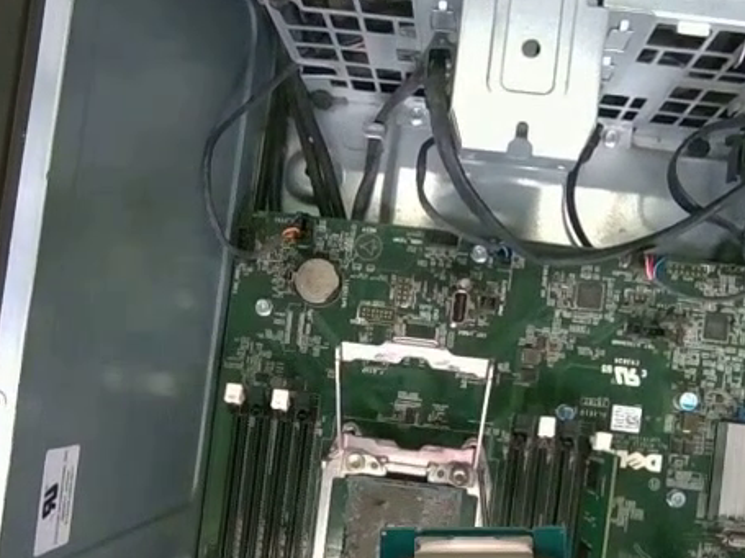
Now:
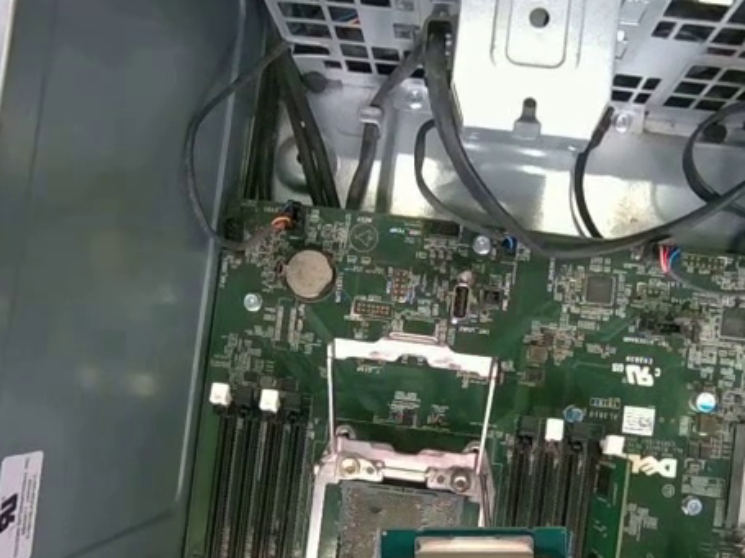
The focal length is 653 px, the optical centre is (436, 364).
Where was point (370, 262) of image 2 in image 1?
[375, 270]
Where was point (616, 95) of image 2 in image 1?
[605, 113]
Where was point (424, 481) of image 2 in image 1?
[425, 476]
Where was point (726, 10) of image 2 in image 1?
[703, 40]
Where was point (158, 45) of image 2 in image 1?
[180, 71]
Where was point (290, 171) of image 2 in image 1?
[298, 183]
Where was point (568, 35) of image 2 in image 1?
[558, 64]
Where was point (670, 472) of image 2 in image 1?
[656, 466]
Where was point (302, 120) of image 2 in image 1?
[310, 135]
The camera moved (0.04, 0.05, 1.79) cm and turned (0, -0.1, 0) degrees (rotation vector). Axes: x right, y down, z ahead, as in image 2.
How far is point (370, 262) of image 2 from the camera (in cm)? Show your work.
Same point in image 1: (375, 270)
Lens distortion: small
Without the rotation = (375, 270) rotated by (0, 0.1, 0) degrees = (376, 270)
Disparity in y = 270 - 262 = 8 px, too small to triangulate
Estimated depth ≈ 27.8 cm
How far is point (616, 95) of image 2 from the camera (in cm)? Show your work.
Same point in image 1: (605, 113)
Lens distortion: small
Without the rotation = (605, 113) rotated by (0, 0.1, 0) degrees = (606, 113)
Disparity in y = 113 - 95 = 18 px
Pixels from centre = 113 - 364 = -251 px
Depth = (focal length * move down - pixels from centre * move ahead) / disparity = (653 * 0.05 - (-251) * 1.79) / 18 = (32.65 - (-449.29)) / 18 = 481.94 / 18 = 26.8 cm
